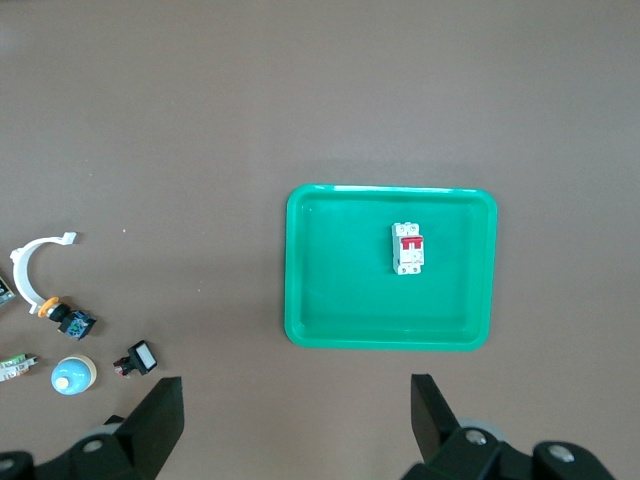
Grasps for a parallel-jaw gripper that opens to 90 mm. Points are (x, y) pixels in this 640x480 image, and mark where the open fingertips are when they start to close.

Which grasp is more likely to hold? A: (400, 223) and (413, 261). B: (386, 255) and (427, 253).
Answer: B

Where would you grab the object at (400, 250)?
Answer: [[388, 248], [425, 247]]

